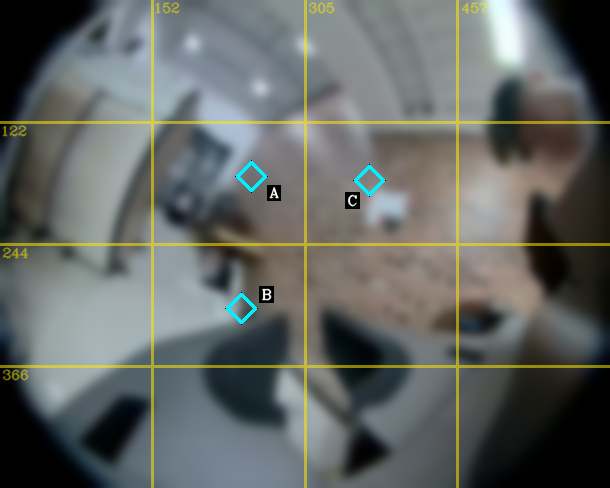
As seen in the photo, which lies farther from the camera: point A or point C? point A
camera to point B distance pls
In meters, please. approximately 1.52 metres
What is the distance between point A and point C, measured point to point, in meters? approximately 3.16 metres
